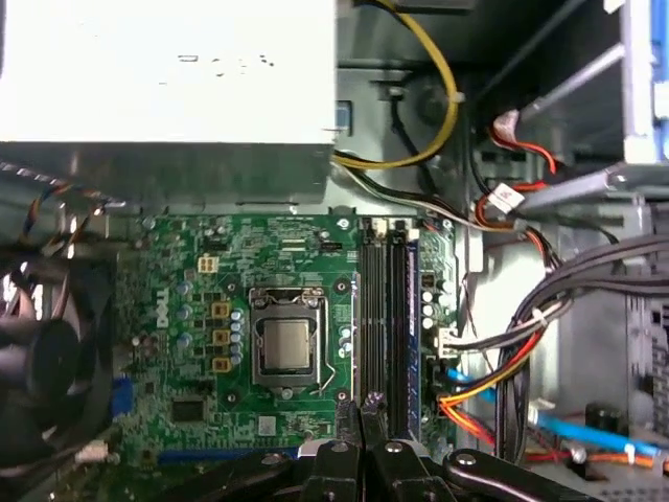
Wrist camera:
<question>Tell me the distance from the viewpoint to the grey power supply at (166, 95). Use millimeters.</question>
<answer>I'd say 142 mm.</answer>
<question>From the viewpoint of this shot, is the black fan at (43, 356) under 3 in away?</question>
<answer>no</answer>
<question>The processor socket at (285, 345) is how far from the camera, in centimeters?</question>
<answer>The processor socket at (285, 345) sits about 27.8 cm away.</answer>
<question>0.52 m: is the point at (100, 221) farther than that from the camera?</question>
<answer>no</answer>
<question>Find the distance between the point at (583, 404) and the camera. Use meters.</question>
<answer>It's roughly 0.311 m from the lens.</answer>
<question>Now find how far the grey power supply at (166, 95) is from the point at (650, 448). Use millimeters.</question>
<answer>That's roughly 306 mm.</answer>
